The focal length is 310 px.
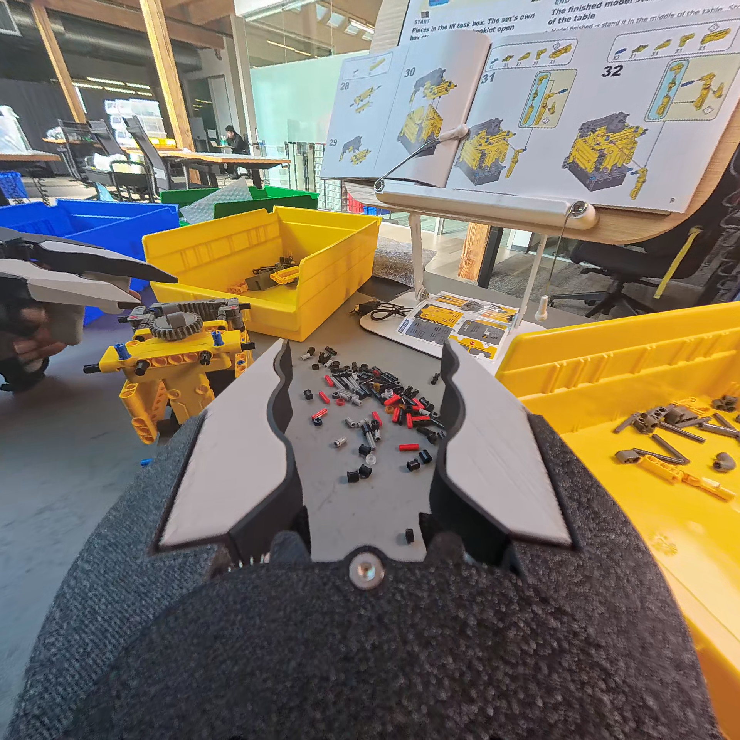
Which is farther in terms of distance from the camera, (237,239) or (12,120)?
(12,120)

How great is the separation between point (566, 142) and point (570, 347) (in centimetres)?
17.6

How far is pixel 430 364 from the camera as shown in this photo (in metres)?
0.354

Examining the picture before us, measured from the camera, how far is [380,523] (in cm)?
20.1

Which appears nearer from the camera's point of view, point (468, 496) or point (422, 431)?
point (468, 496)

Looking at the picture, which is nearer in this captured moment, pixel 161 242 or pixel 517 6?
pixel 517 6

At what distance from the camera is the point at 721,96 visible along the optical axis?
0.211 m

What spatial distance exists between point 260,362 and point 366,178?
32.0 cm

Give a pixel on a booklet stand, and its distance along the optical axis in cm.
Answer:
(486, 207), 28.1 cm

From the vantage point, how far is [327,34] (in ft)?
13.651

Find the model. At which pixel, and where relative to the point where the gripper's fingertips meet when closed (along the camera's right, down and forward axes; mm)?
[172,360], offset (-115, 9, 28)

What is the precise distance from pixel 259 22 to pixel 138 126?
11.925 feet

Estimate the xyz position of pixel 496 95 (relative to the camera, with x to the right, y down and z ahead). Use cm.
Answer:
(11.4, -24.6, 27.8)

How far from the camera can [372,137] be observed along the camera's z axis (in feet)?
1.120

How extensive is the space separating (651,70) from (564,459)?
1.071 feet

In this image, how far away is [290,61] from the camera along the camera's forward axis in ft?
15.222

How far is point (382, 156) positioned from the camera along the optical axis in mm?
331

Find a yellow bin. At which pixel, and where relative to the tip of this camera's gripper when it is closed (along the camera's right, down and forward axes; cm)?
[601, 360], offset (17.6, 0.7, 8.3)

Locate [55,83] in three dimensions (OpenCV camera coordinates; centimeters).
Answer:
(-499.4, -454.8, 492.7)

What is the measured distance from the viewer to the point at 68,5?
4.646m
